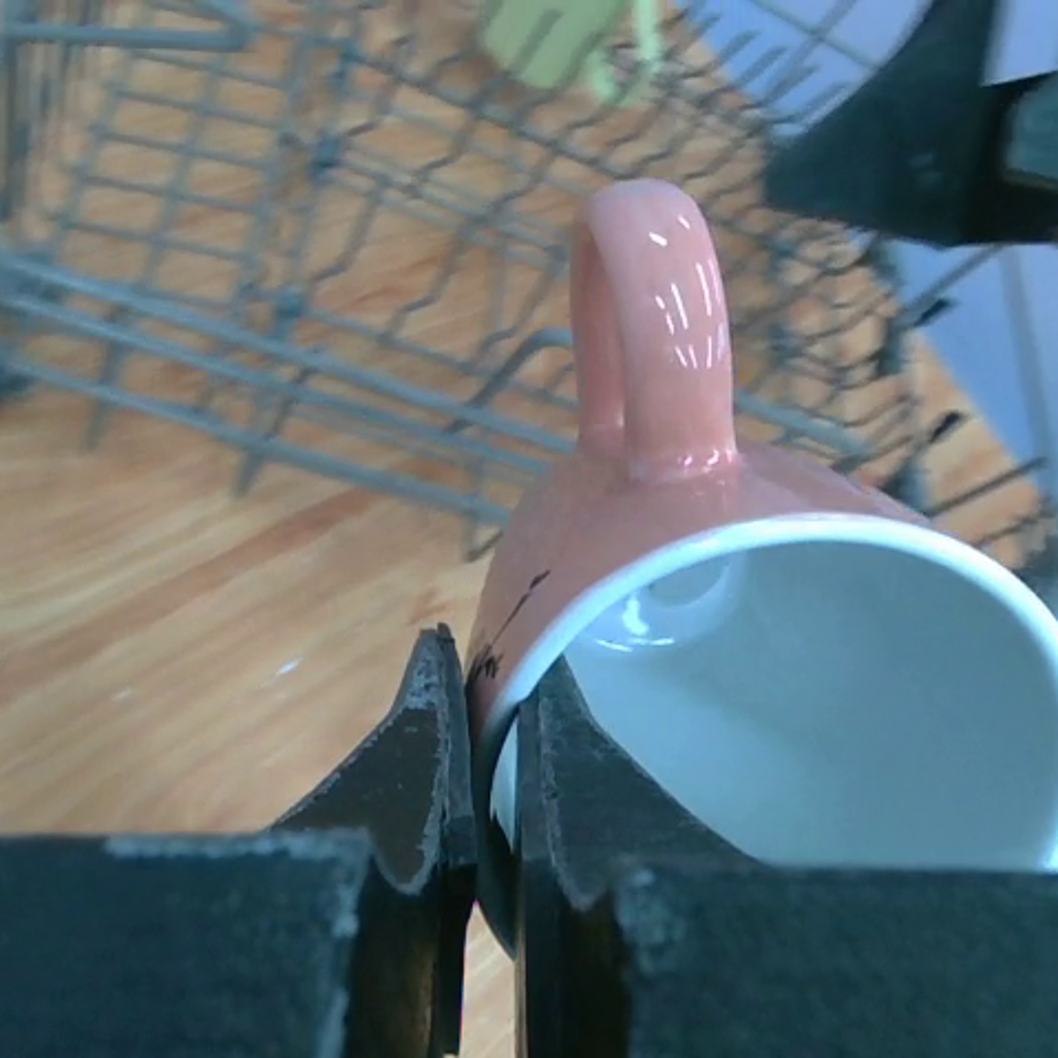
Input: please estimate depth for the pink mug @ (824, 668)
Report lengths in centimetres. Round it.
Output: I'd say 16cm.
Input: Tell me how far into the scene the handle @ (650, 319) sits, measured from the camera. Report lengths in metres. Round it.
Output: That's 0.12m.
